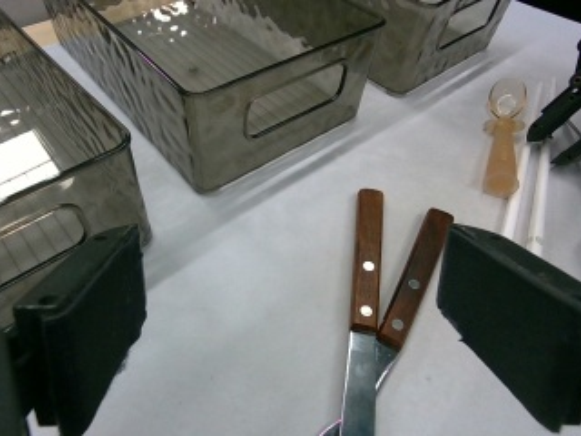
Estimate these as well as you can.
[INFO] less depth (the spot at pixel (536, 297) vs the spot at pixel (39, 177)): the spot at pixel (536, 297)
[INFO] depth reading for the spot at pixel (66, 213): 230mm
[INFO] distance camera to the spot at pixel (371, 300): 205mm
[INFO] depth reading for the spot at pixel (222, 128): 221mm
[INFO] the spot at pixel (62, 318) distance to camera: 59mm
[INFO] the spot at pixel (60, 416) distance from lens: 63mm
